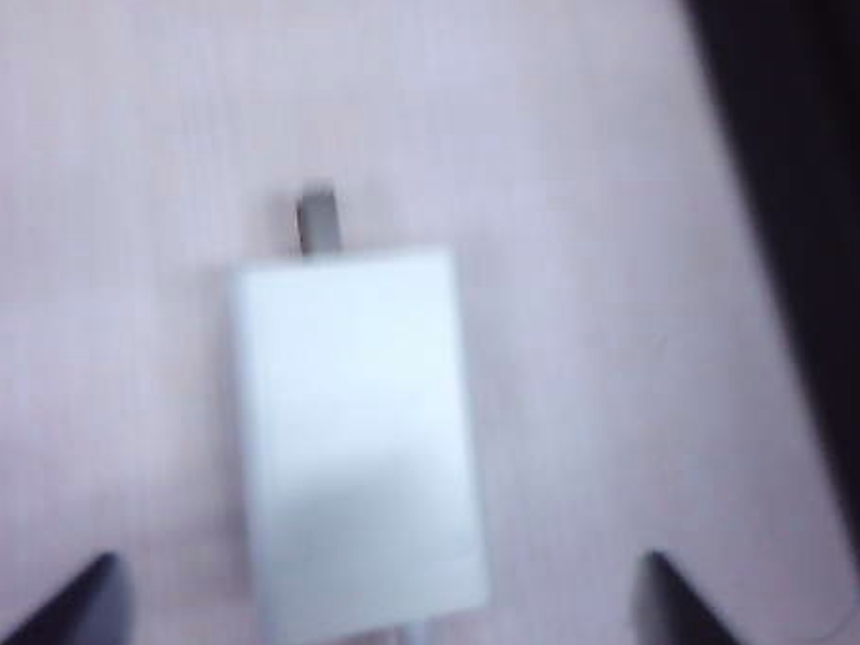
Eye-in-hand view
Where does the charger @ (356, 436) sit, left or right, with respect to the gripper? left
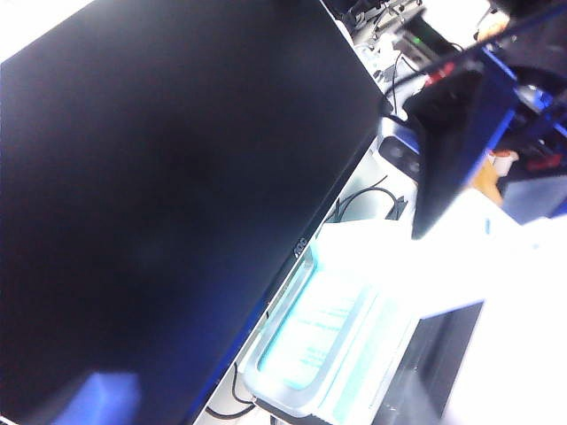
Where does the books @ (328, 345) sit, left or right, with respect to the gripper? right
